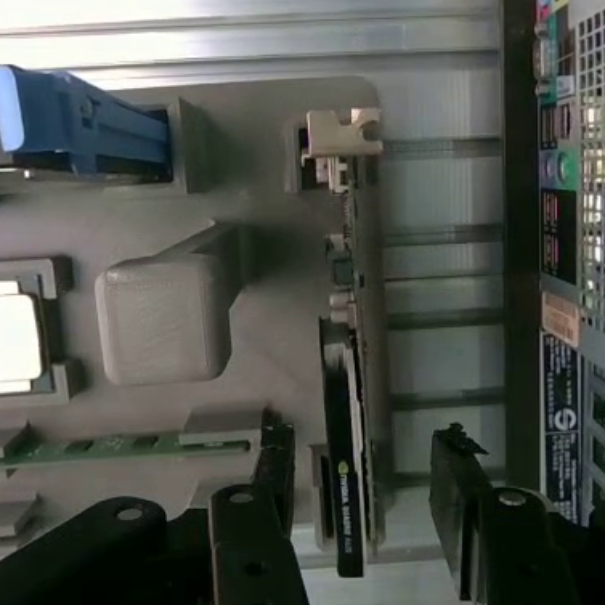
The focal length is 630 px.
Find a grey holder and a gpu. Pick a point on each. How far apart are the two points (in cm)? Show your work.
Grey holder: at (243, 132), depth ≈ 28.2 cm
Gpu: at (345, 403), depth ≈ 21.7 cm
Offset across the image ≈ 11.4 cm
Depth offset = 28.2 - 21.7 = 6.5 cm
Distance = √(offset across the image² + depth offset²) = √(11.4² + 6.5²) = 13.1 cm
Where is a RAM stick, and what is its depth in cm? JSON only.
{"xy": [114, 443], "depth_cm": 28.0}
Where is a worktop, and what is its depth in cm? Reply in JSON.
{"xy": [146, 4], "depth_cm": 27.8}
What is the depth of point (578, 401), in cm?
28.7
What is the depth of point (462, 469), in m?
0.127
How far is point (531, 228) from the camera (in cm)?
27.7
